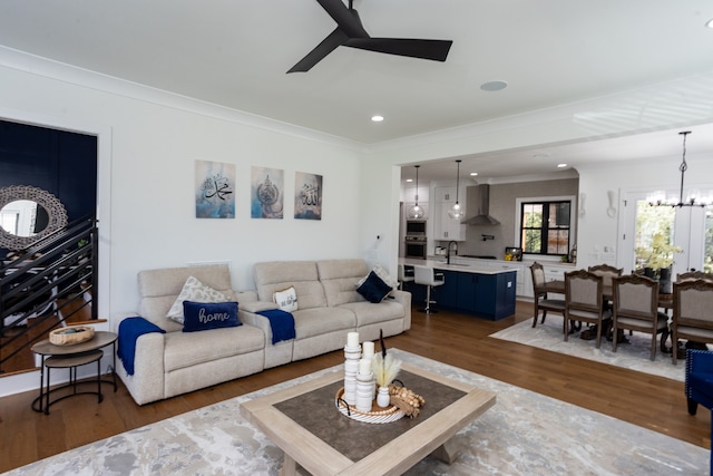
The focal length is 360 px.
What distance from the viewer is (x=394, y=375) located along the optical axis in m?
2.15

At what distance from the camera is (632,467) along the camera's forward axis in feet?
7.47

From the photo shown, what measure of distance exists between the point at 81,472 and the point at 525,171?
7929 mm

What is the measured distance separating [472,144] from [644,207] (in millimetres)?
3973

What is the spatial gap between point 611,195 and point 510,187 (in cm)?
209

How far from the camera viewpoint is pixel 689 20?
2.27m

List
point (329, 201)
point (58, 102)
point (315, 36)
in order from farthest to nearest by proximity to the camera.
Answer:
1. point (329, 201)
2. point (58, 102)
3. point (315, 36)

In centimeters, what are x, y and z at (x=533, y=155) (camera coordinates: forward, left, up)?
(593, -287, 134)

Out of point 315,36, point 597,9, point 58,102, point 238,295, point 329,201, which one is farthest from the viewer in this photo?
point 329,201

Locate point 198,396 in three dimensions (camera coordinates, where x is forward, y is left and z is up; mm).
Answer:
(3139, 1357, -1361)

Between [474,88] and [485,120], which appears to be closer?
[474,88]

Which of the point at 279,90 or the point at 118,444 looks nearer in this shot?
the point at 118,444

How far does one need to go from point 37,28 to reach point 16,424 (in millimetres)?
2806

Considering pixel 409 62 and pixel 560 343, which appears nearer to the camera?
pixel 409 62

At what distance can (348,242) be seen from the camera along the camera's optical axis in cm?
584

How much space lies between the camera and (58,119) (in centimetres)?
321

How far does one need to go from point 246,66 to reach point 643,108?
3.61m

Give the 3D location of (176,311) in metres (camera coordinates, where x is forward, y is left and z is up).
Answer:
(3.51, 1.73, -0.71)

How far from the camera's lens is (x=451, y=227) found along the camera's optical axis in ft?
29.4

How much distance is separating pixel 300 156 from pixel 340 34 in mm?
3182

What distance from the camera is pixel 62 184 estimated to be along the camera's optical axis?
546 centimetres

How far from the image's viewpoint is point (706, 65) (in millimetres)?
2889

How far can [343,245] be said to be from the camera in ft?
18.9
